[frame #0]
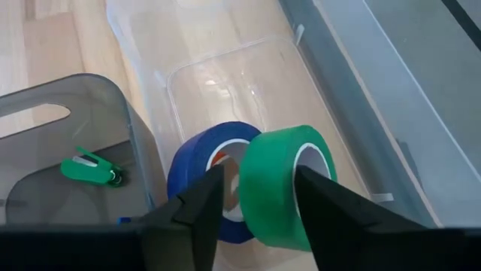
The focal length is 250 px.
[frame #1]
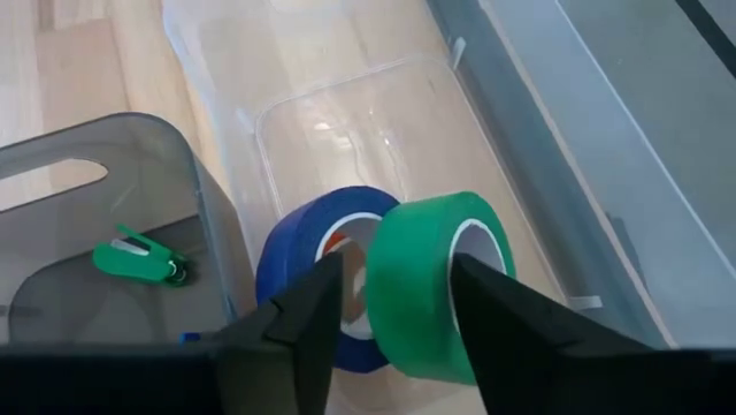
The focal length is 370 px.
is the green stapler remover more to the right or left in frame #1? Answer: Left.
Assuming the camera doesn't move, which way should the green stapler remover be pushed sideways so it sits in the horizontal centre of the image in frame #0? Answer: Right.
